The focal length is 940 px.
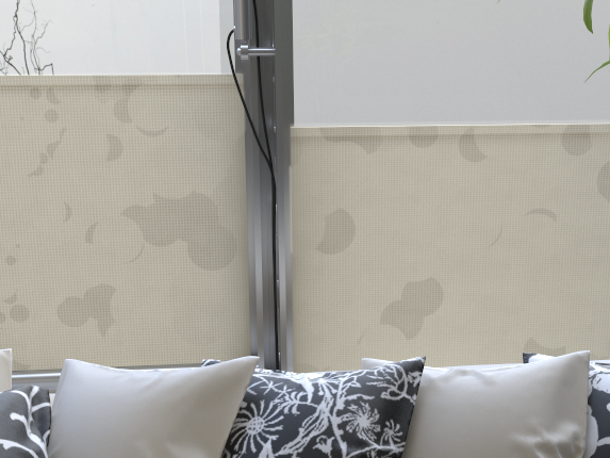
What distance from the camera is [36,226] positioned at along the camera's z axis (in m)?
3.59

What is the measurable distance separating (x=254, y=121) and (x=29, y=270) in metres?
1.04

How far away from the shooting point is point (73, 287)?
12.0 feet

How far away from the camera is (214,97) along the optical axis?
11.6 feet

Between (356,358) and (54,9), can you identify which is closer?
(54,9)

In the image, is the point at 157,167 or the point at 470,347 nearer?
the point at 157,167

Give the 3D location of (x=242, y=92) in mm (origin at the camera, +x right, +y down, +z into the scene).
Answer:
(-230, -505, 3527)

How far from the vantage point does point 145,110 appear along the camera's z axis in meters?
3.52

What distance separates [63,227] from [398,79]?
139 centimetres

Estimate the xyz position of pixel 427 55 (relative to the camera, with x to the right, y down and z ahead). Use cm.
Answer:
(47, -66, 361)

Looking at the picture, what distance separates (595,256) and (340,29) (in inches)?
53.7

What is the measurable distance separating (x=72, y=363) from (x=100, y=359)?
125 centimetres

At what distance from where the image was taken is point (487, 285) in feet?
12.3

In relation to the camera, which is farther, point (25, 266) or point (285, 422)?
point (25, 266)

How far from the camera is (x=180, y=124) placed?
3.54 m

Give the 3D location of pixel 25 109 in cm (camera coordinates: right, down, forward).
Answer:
(-101, -43, 349)

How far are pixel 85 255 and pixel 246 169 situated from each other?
0.69 meters

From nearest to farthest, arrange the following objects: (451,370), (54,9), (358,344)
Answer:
1. (451,370)
2. (54,9)
3. (358,344)

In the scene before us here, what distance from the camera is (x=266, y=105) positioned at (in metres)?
3.59

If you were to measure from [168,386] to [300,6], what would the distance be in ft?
5.96

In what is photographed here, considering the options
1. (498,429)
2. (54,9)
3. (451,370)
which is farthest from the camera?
(54,9)

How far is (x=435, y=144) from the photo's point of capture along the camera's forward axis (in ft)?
11.9

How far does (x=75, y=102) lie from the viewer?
3.50 m
